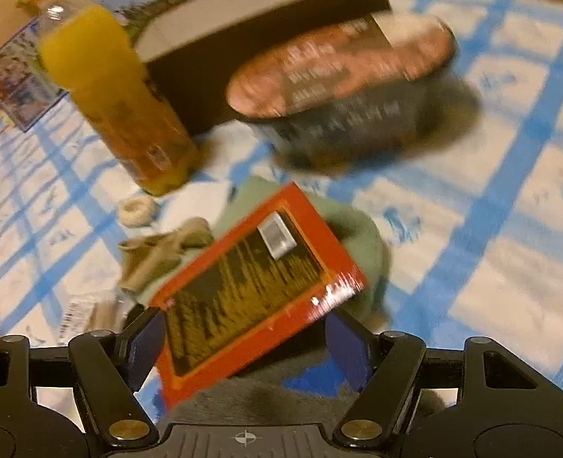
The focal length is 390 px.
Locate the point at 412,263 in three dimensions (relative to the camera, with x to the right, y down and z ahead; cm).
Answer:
(9.6, 2.5, 27.9)

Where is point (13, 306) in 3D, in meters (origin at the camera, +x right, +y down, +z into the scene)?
(-0.347, 0.104, 0.425)

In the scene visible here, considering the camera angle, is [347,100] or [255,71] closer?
[347,100]

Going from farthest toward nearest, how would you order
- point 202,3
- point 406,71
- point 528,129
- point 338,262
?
point 202,3, point 528,129, point 406,71, point 338,262

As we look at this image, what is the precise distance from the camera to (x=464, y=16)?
440 millimetres

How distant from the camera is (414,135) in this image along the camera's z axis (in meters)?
0.339

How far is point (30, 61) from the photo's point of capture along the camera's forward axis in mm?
798

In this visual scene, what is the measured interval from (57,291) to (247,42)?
14.07 inches

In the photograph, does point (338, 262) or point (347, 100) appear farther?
point (347, 100)

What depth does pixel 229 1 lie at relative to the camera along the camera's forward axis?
570 millimetres

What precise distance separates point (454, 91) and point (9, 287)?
1.987 feet

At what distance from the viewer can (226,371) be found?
9.10 inches

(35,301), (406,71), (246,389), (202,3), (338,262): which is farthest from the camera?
(202,3)

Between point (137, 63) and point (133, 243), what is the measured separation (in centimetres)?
18.2

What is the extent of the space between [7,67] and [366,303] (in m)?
1.001

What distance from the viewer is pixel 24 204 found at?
23.12 inches

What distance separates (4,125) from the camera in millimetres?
1036

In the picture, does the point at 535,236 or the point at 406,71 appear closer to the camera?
the point at 535,236

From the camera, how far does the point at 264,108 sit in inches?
12.25

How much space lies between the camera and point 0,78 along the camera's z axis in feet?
2.481

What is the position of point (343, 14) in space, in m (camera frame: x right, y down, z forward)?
(0.069, -0.224, 0.370)

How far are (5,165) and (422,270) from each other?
925 millimetres

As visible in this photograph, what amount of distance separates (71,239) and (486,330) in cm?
46.9
